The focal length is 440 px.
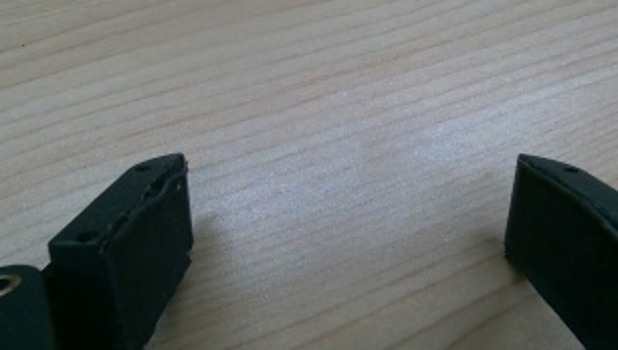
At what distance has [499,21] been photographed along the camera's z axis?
0.137 m

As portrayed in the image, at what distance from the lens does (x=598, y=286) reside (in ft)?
0.227

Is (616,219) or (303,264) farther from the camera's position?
(303,264)

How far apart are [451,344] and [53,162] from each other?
0.107 m

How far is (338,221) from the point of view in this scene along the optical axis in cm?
10.7

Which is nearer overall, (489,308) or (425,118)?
(489,308)

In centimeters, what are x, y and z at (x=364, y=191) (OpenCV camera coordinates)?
(1.4, 0.4, 11.1)

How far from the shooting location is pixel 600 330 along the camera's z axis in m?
0.070

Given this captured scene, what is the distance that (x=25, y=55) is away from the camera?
5.11 inches

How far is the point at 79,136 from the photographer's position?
117mm

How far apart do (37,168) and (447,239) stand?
105 mm

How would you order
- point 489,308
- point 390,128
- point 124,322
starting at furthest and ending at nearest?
point 390,128, point 489,308, point 124,322

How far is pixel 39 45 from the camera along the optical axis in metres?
0.132

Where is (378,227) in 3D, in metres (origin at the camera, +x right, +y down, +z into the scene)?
(0.017, 0.013, 0.107)

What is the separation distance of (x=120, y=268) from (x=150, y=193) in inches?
0.60

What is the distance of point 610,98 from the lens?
124mm

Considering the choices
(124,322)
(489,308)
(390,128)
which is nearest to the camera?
(124,322)

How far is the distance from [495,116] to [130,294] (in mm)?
102

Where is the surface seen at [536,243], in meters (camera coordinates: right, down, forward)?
(0.043, 0.013, 0.083)

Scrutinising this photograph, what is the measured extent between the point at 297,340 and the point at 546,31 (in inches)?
4.65

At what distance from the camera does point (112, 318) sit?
6.4 cm

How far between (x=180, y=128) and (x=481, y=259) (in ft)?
0.274

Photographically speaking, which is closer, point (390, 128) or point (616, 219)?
point (616, 219)
